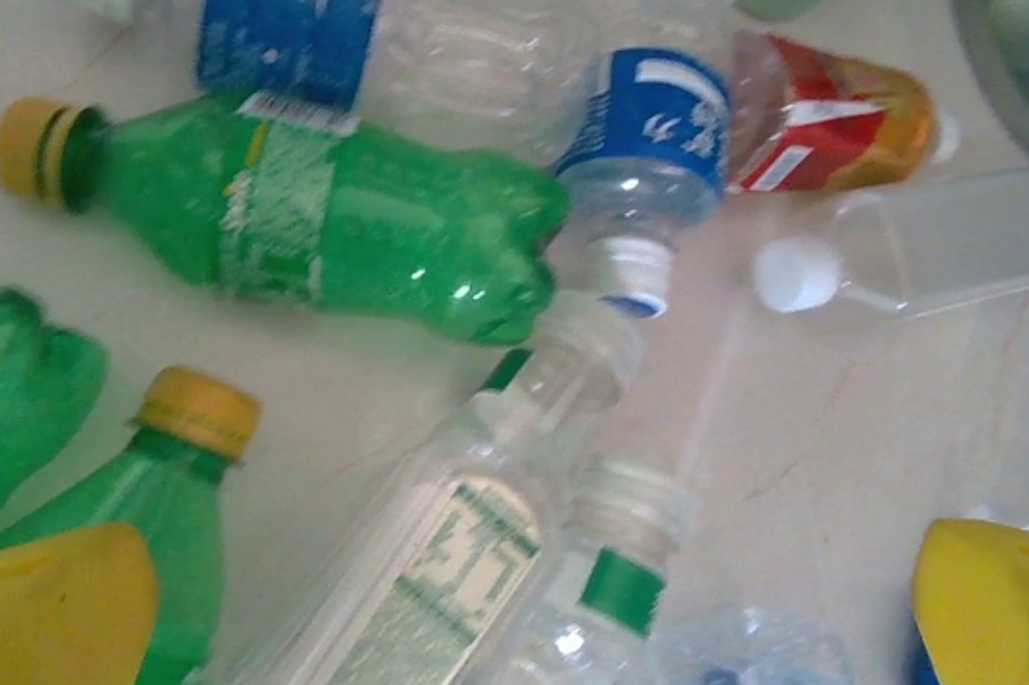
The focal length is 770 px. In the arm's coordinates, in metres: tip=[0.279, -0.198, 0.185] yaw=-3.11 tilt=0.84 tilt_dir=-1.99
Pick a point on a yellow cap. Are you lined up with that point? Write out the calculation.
Yellow cap: at (200, 410)
Going straight down, the gripper lands at: (300, 529)
Gap right in the image: about -0.034 m
Gap up in the image: about 0.031 m
Image right, in the arm's axes = (cos(yaw), sin(yaw)) = (cos(-3.11), sin(-3.11)) = (-1.000, -0.032)
Image up, in the arm's axes = (-sin(yaw), cos(yaw)) = (0.032, -1.000)
Move = gap right * image right + gap up * image up = -0.034 * (-1.000, -0.032) + 0.031 * (0.032, -1.000) = (0.035, -0.030) m
New position = tip + move = (0.279, -0.198) + (0.035, -0.030) = (0.314, -0.228) m
Length of the move = sqrt(0.035^2 + (-0.030)^2) = 0.046 m
Lined up (within 0.02 m)? 0.046 >= 0.02, so no
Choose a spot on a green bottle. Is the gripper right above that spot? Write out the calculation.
Green bottle: at (266, 196)
Going straight down, the gripper lands at: (300, 529)
Gap right in the image: about -0.024 m
Gap up in the image: about 0.087 m
Image right, in the arm's axes = (cos(yaw), sin(yaw)) = (cos(-3.11), sin(-3.11)) = (-1.000, -0.032)
Image up, in the arm's axes = (-sin(yaw), cos(yaw)) = (0.032, -1.000)
Move = gap right * image right + gap up * image up = -0.024 * (-1.000, -0.032) + 0.087 * (0.032, -1.000) = (0.027, -0.086) m
New position = tip + move = (0.279, -0.198) + (0.027, -0.086) = (0.306, -0.284) m
Length of the move = sqrt(0.027^2 + (-0.086)^2) = 0.090 m
Lined up (within 0.02 m)? 0.090 >= 0.02, so no
